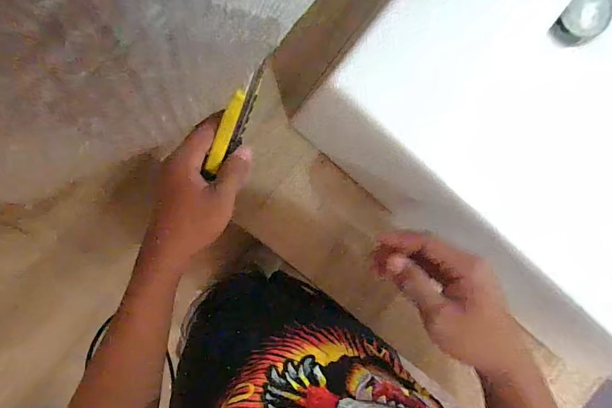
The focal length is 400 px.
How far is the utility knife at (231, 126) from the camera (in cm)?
31.4
